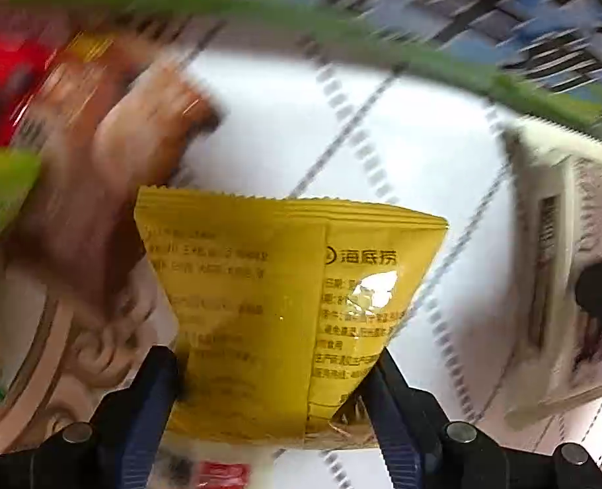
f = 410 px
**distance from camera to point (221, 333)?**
8.8 centimetres.

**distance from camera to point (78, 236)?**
10.7 centimetres.

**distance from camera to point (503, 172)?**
13.0 centimetres.

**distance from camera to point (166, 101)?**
10.8 centimetres.

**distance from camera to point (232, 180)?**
11.4 centimetres.

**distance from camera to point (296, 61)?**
11.3 centimetres.

